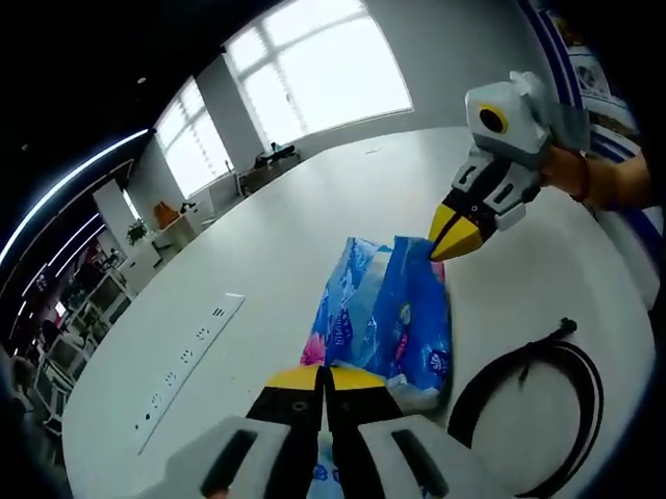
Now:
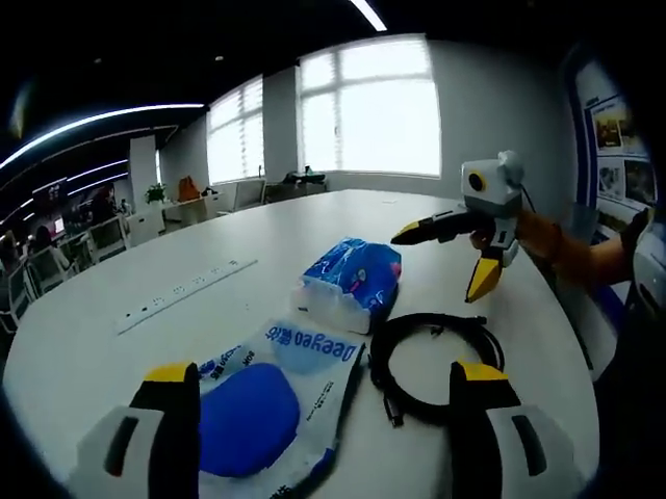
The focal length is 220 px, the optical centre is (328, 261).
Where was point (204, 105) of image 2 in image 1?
[149, 129]
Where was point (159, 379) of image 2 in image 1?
on the gripper
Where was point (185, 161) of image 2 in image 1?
[153, 188]
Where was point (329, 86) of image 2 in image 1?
[264, 59]
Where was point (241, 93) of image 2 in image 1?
[180, 101]
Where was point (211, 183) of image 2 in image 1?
[186, 197]
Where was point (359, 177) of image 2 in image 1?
[329, 134]
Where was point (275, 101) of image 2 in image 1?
[215, 94]
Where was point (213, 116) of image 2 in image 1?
[162, 135]
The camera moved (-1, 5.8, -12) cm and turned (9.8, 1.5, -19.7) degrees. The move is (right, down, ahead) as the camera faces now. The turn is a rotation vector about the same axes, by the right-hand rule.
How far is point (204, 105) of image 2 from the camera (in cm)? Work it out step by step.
In image 1: (149, 129)
Lens distortion: too large to triangulate
Depth by eye ≈ 304.7 cm
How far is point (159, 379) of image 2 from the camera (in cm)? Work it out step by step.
In image 1: it moves with the camera, so can't triangulate
Depth by eye ≈ 6.6 cm
